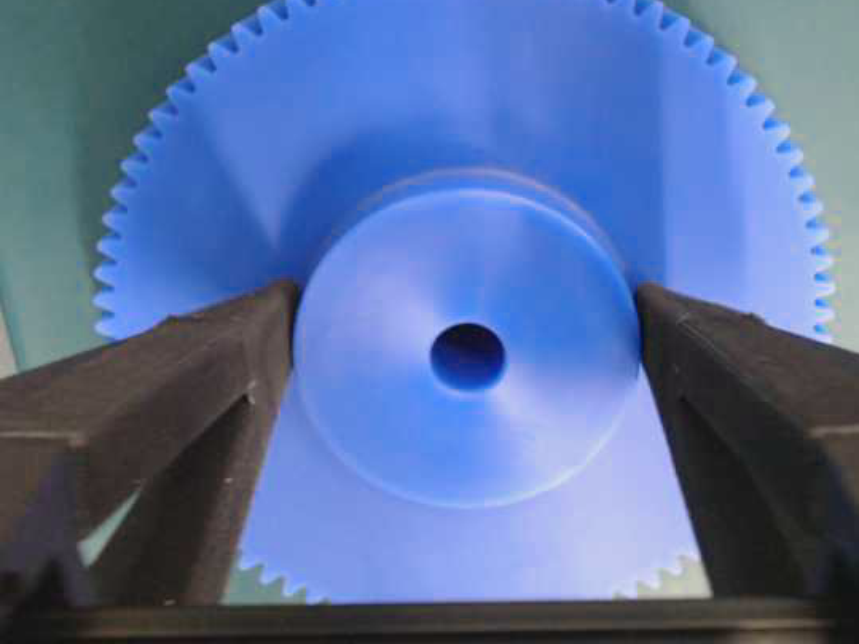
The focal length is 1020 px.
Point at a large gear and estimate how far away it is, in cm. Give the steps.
Position in the image: (467, 88)
Endpoints: (99, 280), (829, 270)
Span in the image = √((829 - 99)² + (280 - 270)²) = 730 px
Real span ≈ 12.3 cm
Depth = focal length · real span / span in the image = 1020 · 12.3 / 730 = 17.2 cm
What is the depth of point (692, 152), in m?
0.165
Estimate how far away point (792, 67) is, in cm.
17.5
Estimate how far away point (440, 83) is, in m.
0.159
